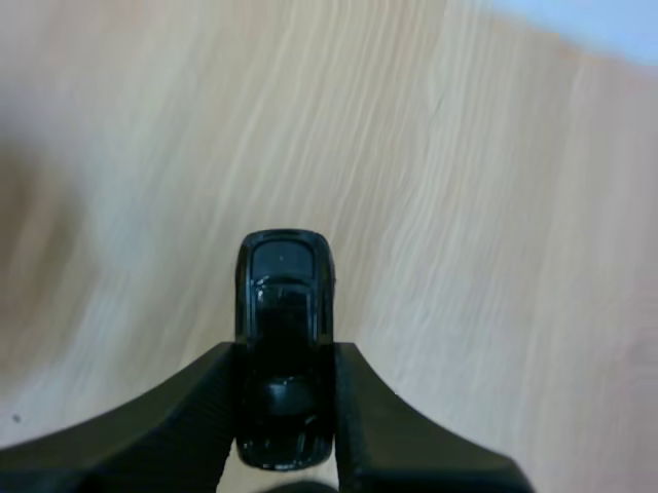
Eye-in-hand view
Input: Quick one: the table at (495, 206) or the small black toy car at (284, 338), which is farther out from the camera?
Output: Measured from the camera, the farther of the small black toy car at (284, 338) and the table at (495, 206) is the table.
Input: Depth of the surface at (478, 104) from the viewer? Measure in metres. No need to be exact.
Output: The surface at (478, 104) has a depth from the camera of 0.21 metres.
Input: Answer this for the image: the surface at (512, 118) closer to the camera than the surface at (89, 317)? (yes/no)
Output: no
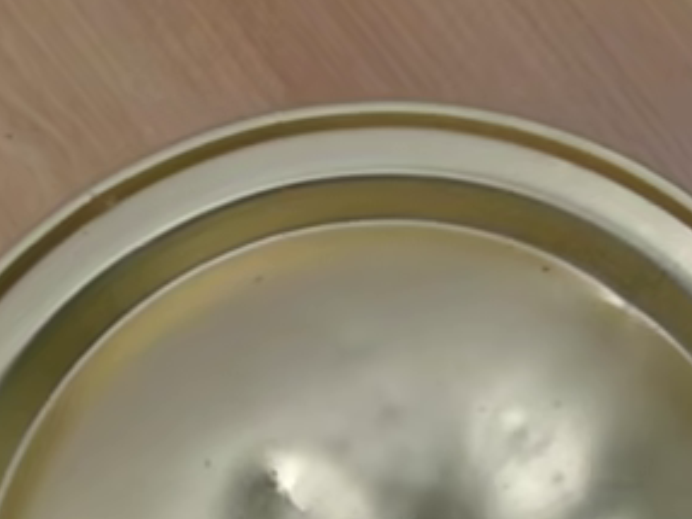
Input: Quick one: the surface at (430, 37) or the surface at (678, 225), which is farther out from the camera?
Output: Measured from the camera, the farther of the surface at (678, 225) and the surface at (430, 37) is the surface at (430, 37).
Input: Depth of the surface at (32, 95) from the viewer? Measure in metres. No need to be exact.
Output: The surface at (32, 95) has a depth from the camera of 0.26 metres.
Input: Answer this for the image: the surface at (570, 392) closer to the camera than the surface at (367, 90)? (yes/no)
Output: yes
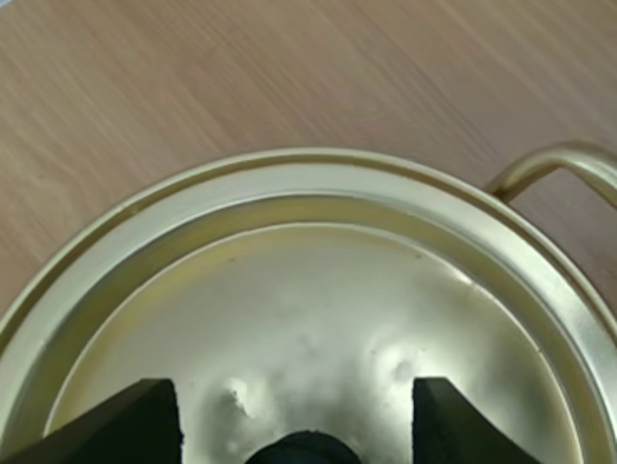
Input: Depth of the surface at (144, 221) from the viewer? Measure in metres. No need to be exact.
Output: The surface at (144, 221) has a depth from the camera of 0.17 metres.
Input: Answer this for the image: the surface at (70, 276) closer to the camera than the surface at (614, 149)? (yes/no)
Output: yes
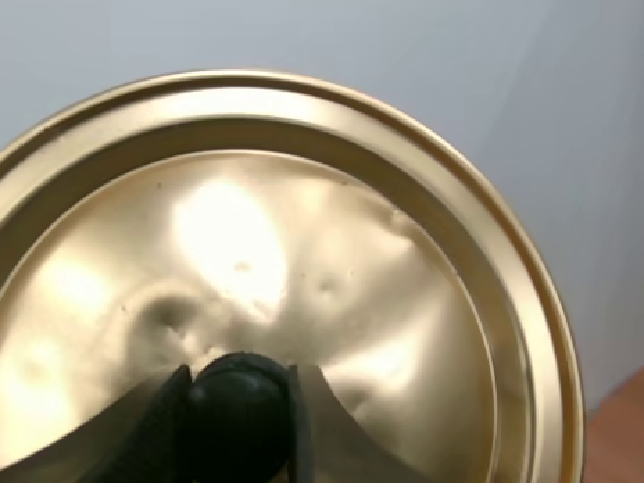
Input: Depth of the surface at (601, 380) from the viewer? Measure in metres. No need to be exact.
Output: The surface at (601, 380) has a depth from the camera of 0.70 metres.
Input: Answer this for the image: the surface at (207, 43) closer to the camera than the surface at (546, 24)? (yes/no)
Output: yes
